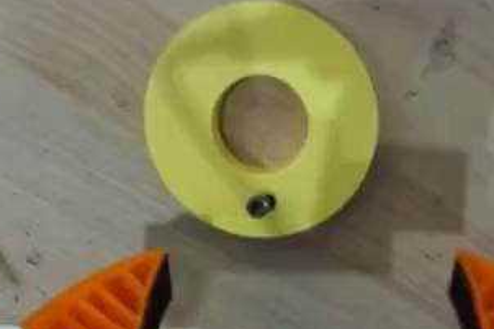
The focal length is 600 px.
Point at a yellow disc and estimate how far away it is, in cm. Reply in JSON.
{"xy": [260, 38], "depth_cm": 22.3}
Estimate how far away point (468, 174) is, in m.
0.25
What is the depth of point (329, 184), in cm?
23.5
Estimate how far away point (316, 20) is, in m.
0.22
